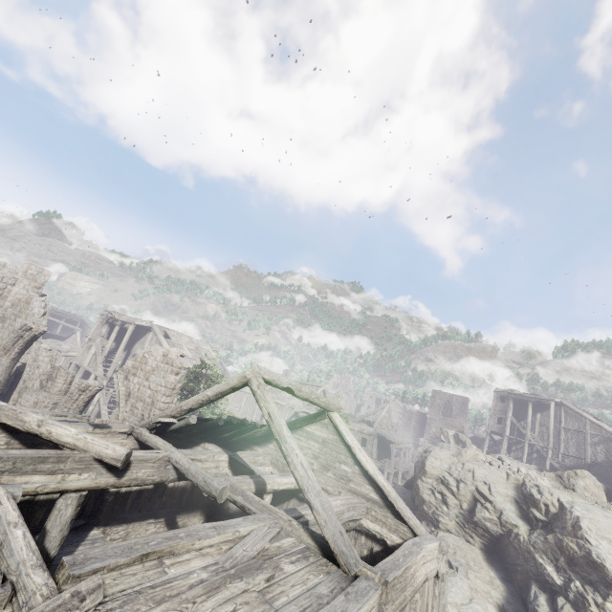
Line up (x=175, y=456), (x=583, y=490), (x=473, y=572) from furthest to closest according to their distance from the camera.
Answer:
(x=583, y=490)
(x=473, y=572)
(x=175, y=456)

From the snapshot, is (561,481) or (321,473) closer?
(321,473)

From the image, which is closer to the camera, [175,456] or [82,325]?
[175,456]

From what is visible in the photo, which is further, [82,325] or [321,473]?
[82,325]

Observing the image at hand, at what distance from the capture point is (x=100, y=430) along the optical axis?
9797 millimetres

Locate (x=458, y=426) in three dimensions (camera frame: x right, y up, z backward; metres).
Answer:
(25.89, -20.53, -51.94)

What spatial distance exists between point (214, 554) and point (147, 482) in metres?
4.49

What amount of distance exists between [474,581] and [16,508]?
59.0 feet

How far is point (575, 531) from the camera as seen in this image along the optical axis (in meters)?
12.6

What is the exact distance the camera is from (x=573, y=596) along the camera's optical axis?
37.9 ft

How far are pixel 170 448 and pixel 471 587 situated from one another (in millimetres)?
14723

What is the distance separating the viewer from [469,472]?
17812mm

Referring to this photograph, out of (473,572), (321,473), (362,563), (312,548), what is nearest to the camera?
(362,563)

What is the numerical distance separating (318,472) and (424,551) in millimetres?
4548

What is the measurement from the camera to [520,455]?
38375 mm

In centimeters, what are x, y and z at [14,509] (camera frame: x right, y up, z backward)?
(-431, -301, -453)

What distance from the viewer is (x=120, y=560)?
421 centimetres

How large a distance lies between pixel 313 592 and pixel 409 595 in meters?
3.12

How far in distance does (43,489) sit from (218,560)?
458cm

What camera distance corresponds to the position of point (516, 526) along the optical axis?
1464 cm

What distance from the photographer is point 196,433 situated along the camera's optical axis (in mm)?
12008

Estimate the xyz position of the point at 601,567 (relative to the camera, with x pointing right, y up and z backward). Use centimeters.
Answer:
(1090, -964, -1127)

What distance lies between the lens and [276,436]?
7797 millimetres
